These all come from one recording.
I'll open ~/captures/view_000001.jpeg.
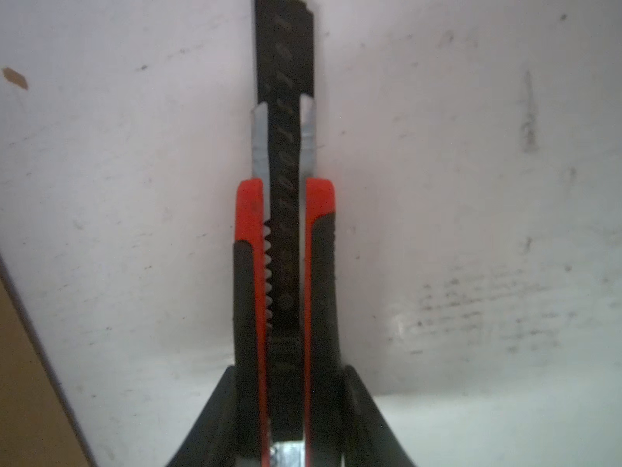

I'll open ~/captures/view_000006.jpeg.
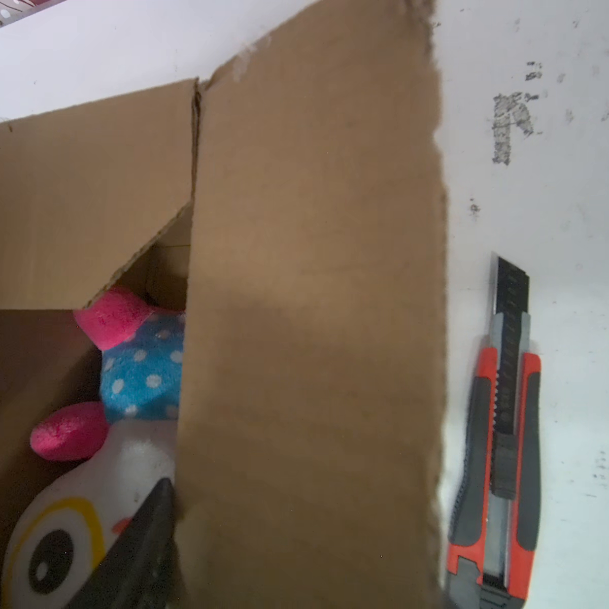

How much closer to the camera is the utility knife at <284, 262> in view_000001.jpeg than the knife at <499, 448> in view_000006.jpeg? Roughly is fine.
11 cm
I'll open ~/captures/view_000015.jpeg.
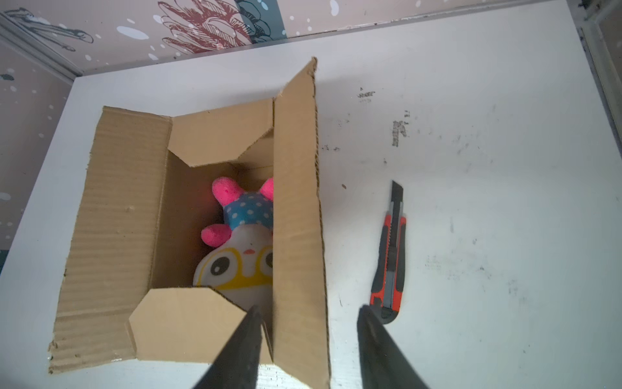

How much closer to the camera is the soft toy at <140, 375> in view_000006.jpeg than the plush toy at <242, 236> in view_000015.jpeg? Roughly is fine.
8 cm
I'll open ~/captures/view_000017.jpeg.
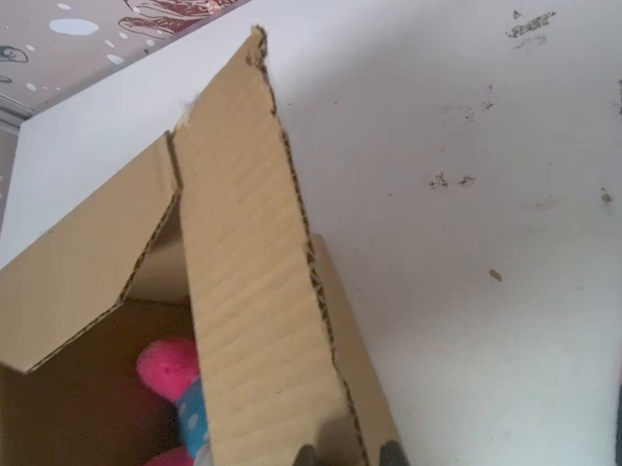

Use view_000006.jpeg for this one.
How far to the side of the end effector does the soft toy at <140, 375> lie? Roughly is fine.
left by 6 cm
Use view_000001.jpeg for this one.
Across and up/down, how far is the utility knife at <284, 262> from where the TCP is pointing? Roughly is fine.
left by 0 cm, then up by 4 cm
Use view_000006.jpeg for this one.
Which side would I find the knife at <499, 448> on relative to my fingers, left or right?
right
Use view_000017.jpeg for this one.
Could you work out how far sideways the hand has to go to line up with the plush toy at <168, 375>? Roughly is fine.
left by 11 cm
